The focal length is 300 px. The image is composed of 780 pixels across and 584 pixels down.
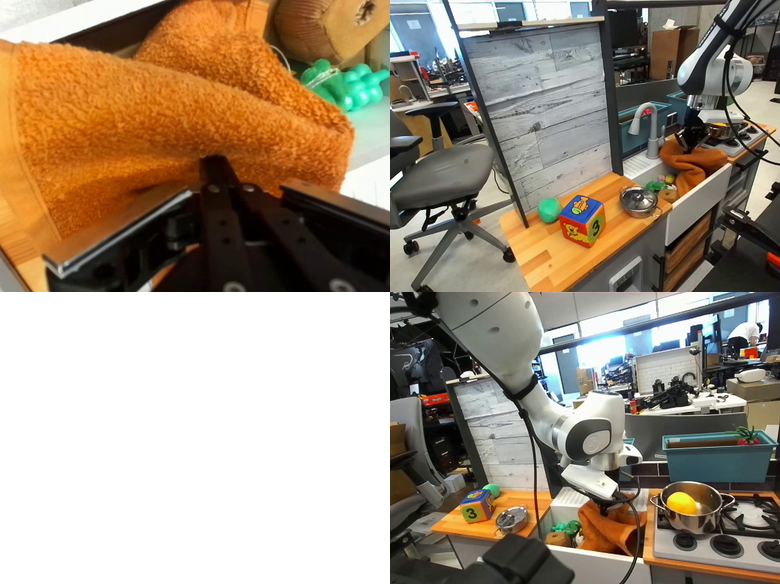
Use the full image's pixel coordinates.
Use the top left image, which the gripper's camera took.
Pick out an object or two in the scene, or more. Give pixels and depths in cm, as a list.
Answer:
- orange towel [153, 101]: 12.1 cm
- green toy [362, 87]: 27.6 cm

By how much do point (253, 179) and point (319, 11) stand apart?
0.14 m

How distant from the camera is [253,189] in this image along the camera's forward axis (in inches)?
4.90

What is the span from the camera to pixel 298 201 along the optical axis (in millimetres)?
123

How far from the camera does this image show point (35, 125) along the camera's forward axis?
0.11 meters

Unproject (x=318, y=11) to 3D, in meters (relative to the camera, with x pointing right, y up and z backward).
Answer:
(0.085, 0.093, -0.215)

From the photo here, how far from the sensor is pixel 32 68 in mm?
110

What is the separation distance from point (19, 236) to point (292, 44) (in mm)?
237

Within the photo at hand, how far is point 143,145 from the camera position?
0.13 m

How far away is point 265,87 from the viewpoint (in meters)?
0.15

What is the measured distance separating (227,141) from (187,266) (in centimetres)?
6.6

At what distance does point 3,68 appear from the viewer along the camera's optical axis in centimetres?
10.8

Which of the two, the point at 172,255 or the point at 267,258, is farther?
the point at 172,255

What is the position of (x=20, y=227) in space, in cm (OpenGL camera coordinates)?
(-10.1, -4.8, -16.5)

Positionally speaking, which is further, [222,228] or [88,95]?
[88,95]

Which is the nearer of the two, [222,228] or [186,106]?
[222,228]

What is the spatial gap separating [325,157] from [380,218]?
0.05 metres

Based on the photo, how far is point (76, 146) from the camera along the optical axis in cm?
11.8
